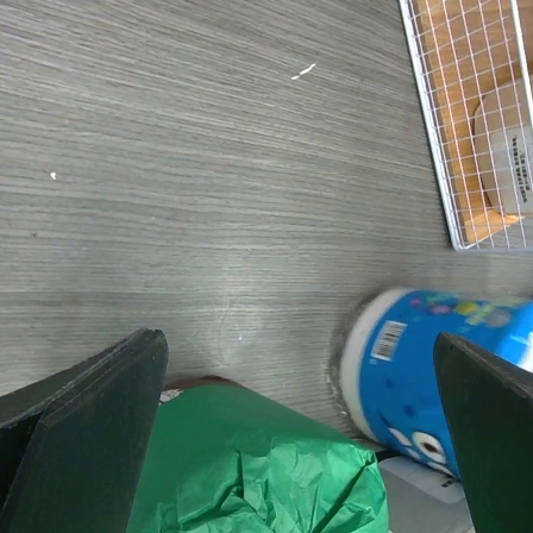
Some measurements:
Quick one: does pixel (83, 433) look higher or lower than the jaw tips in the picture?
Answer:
lower
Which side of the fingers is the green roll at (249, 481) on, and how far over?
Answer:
0.017 m left
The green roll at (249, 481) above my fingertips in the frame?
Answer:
no
